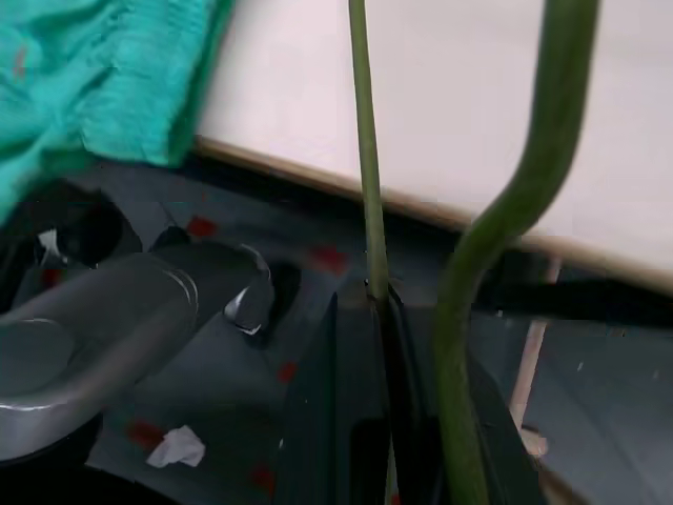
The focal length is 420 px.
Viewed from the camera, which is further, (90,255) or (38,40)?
(90,255)

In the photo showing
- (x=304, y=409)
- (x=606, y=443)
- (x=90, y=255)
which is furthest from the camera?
(x=606, y=443)

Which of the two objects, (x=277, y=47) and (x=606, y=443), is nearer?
(x=277, y=47)

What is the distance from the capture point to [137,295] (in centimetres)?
32.0

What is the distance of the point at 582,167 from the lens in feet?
0.481

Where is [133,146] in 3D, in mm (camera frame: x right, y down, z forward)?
(-68, -36, 141)

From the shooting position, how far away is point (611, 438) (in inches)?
30.68

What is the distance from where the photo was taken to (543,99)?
4.5 centimetres

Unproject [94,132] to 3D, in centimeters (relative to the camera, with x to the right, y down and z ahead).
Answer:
(-8.0, -4.0, 13.8)

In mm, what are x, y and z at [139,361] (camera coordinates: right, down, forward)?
(-139, 79, 298)

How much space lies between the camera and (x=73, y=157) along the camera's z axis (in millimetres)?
146

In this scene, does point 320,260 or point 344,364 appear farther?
point 320,260

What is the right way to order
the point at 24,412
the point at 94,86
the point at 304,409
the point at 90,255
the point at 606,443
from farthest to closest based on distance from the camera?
1. the point at 606,443
2. the point at 90,255
3. the point at 24,412
4. the point at 94,86
5. the point at 304,409

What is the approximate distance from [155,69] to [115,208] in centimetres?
53.4

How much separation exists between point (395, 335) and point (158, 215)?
3.099 ft

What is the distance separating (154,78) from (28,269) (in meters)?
0.904

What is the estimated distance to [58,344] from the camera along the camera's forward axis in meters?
0.260

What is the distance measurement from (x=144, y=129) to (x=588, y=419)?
92.4 cm

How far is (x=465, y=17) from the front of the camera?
152 millimetres

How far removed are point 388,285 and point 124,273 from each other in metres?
0.305

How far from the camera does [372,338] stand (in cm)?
7.0

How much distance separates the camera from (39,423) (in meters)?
0.240

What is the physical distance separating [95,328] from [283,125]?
0.214 metres
